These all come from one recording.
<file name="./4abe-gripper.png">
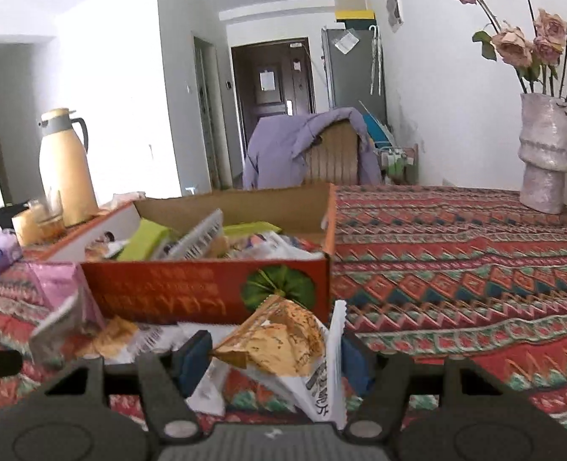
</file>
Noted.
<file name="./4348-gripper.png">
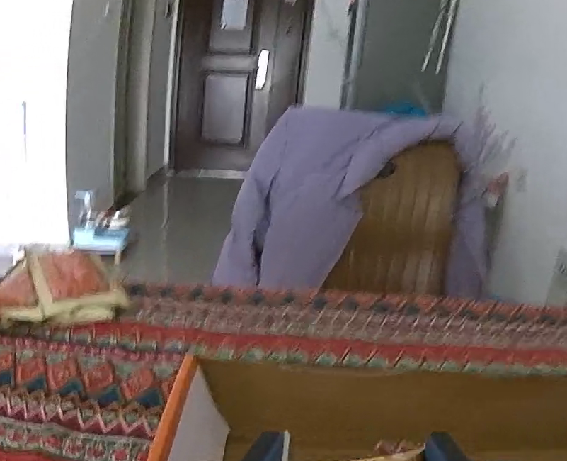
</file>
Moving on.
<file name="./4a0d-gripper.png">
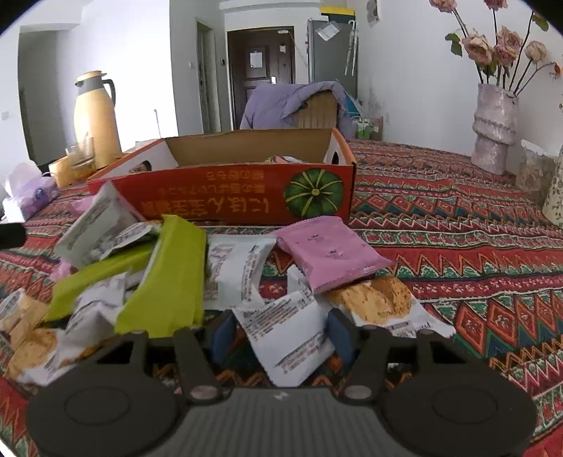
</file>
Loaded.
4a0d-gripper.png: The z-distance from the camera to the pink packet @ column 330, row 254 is 19.9 cm.
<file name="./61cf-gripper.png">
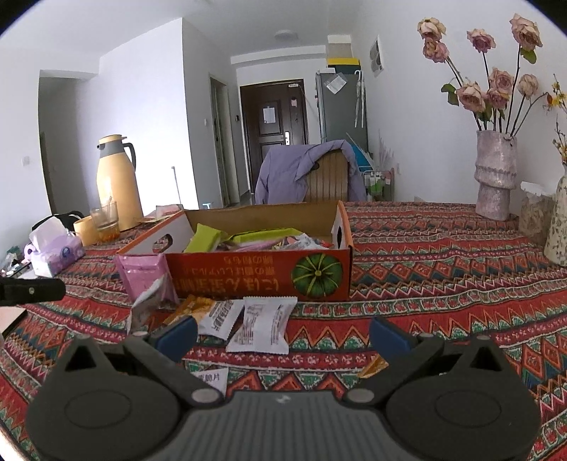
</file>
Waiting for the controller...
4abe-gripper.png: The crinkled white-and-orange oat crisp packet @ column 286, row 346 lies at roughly 12.4 cm from the camera.
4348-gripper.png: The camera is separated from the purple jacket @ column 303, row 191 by 114.7 cm.
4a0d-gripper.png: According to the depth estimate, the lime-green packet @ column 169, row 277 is 15.6 cm from the camera.
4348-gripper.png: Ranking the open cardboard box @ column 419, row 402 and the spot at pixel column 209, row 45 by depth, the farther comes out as the spot at pixel column 209, row 45.
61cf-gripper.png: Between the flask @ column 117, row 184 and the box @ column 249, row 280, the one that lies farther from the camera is the flask.
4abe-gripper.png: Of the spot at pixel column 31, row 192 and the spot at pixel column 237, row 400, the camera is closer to the spot at pixel column 237, row 400.
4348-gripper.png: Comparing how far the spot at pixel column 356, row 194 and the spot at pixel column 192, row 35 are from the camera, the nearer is the spot at pixel column 356, row 194.
